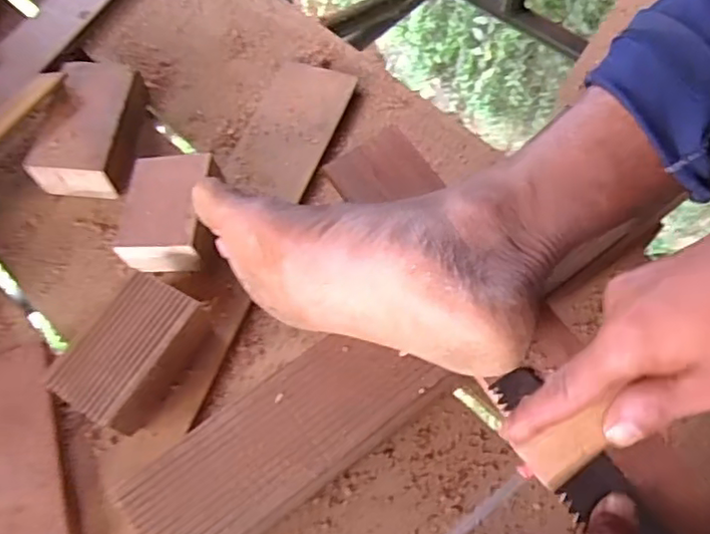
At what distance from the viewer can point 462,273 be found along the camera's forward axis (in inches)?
13.93

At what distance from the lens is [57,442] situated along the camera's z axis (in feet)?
1.51

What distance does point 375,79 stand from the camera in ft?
2.02

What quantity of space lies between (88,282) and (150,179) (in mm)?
101

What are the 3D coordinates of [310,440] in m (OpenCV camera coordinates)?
(-0.027, 0.106, 0.389)

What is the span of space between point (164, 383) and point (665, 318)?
0.35 meters

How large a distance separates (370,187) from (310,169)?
0.12 m

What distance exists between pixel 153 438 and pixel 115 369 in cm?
6.1

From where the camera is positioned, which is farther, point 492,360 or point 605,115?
point 605,115

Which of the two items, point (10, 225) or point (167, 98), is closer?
point (10, 225)

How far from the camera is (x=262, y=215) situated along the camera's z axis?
383 mm

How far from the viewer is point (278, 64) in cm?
62.6

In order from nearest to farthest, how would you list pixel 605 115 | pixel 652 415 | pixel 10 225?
pixel 652 415
pixel 605 115
pixel 10 225

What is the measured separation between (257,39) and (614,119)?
39.4 centimetres

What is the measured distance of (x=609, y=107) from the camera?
1.258ft

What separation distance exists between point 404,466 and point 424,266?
18.0cm

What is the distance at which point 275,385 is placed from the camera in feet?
1.32

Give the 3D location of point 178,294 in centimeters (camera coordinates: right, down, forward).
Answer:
(-13.1, 2.0, 46.9)

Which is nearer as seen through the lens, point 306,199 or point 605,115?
point 605,115

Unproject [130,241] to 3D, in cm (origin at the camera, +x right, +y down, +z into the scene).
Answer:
(-17.6, -2.0, 49.9)

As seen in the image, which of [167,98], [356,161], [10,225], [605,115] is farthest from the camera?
[167,98]

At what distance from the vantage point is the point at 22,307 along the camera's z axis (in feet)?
1.72

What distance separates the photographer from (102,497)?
1.479 feet
